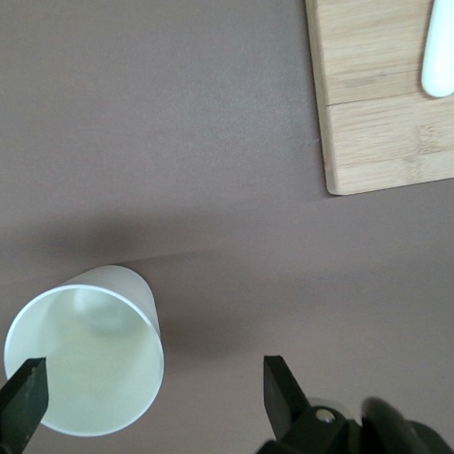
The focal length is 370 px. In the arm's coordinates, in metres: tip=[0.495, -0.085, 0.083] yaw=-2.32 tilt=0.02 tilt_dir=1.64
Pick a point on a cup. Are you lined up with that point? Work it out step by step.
Cup: pixel (94, 328)
Spot straight below the gripper: (162, 308)
Gap right in the image ≈ -0.047 m
Gap up in the image ≈ -0.018 m
Image right, in the arm's axes = (cos(yaw), sin(yaw)) = (cos(-2.32), sin(-2.32)) = (-0.681, -0.732)
Image up, in the arm's axes = (-sin(yaw), cos(yaw)) = (0.732, -0.681)
Move = gap right · image right + gap up · image up = -0.047 · (-0.681, -0.732) + (-0.018) · (0.732, -0.681) = (0.019, 0.047) m
Target = tip + move = (0.495, -0.085) + (0.019, 0.047) = (0.514, -0.038) m
Distance to move = √(0.019² + 0.047²) = 0.051 m
Lined up (within 0.02 m)? 0.051 ≥ 0.02, so no
